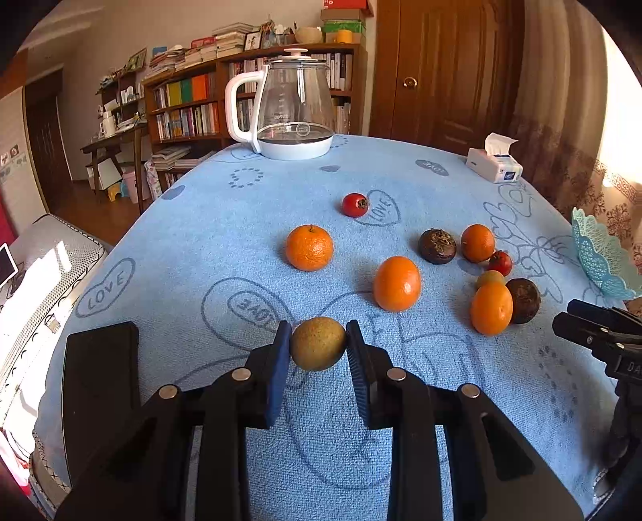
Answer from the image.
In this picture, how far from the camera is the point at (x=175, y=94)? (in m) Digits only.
1.246
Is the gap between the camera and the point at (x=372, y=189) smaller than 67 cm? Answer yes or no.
yes
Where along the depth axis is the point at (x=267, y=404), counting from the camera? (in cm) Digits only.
6.7
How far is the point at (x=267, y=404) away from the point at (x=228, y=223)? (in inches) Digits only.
8.7
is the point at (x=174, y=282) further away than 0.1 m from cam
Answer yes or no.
yes
